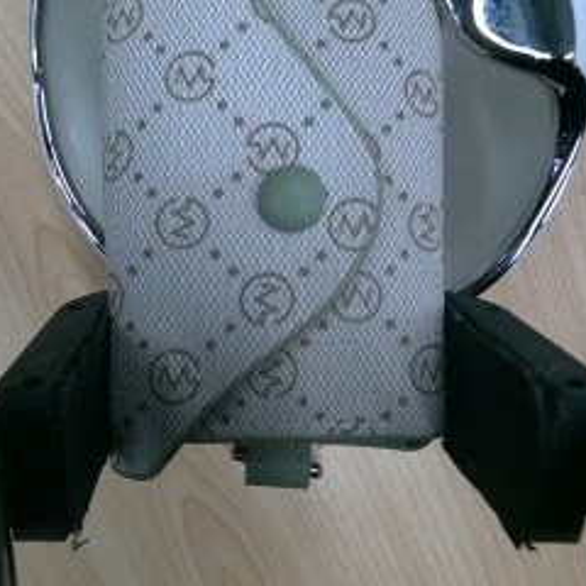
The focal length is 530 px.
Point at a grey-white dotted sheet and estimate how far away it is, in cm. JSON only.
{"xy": [279, 343], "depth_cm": 8.3}
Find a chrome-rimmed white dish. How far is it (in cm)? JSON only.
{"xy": [521, 42], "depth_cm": 9.6}
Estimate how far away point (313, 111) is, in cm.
8.2
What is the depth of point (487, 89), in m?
0.11
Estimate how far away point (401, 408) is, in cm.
8.5
